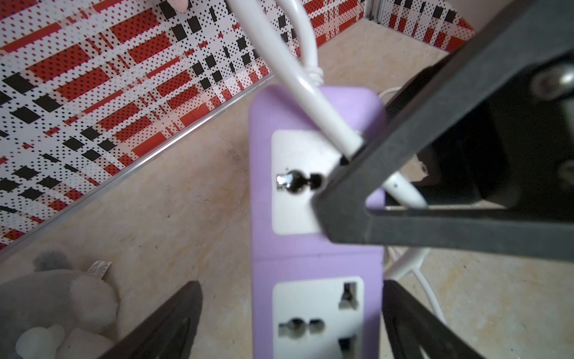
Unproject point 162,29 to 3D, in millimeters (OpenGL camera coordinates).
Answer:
(-218, 236, -343)

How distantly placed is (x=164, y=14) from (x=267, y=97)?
15.91 inches

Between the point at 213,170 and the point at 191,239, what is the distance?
119 mm

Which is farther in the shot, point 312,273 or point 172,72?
point 172,72

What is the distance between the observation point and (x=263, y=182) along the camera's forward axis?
0.068 meters

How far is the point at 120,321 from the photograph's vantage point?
277mm

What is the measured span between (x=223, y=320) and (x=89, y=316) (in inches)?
6.33

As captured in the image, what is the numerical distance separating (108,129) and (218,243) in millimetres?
306

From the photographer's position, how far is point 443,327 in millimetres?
65

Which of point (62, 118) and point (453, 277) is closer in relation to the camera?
point (453, 277)

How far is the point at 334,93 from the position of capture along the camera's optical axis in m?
0.067

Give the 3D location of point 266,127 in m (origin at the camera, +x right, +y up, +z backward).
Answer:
(-0.008, 0.015, -0.066)

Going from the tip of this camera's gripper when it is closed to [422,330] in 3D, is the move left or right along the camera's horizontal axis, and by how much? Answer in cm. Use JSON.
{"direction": "right", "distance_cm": 4.3}

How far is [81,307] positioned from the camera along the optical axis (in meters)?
0.243

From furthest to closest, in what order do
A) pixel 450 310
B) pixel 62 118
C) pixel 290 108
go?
pixel 62 118 → pixel 450 310 → pixel 290 108

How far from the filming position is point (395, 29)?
1.889 ft

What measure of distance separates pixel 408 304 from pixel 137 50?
0.469 meters

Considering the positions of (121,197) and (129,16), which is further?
(121,197)

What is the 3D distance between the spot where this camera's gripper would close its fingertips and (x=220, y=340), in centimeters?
23.0

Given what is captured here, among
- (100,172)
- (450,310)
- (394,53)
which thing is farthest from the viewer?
(394,53)

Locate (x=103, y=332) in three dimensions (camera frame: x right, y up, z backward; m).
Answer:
(-0.244, -0.189, -0.262)

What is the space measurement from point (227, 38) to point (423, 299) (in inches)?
21.04

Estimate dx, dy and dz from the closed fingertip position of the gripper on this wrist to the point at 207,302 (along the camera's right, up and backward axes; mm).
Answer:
(-114, -109, -181)

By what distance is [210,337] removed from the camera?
0.256 m

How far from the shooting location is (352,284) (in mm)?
76

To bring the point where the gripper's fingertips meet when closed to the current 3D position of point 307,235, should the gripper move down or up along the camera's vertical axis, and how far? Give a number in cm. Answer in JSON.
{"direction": "up", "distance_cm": 3.2}

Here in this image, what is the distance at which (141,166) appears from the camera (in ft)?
1.326
